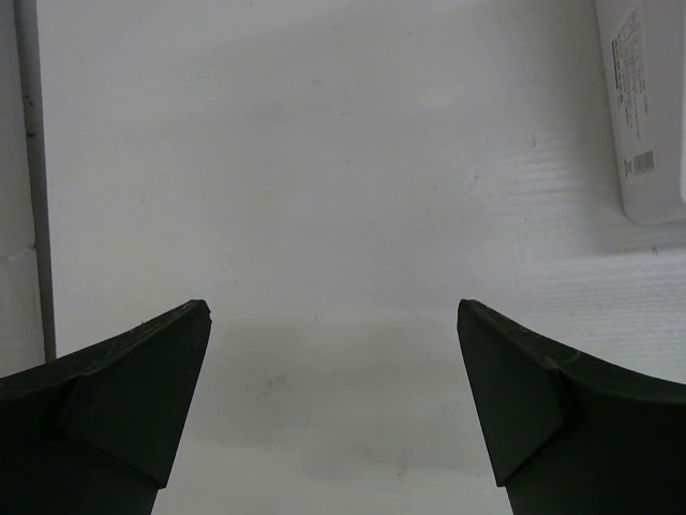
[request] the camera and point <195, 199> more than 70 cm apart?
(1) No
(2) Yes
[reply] 1
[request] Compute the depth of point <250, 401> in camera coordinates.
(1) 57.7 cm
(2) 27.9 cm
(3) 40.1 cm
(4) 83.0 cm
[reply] 2
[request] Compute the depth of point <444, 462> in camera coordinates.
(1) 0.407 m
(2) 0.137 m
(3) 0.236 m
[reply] 3
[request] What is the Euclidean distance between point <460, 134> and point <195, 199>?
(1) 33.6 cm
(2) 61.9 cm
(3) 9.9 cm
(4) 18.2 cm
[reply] 4
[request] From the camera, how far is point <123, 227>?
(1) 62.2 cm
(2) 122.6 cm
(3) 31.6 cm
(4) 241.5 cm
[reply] 3
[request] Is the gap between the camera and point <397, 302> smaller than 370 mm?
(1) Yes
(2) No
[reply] 1
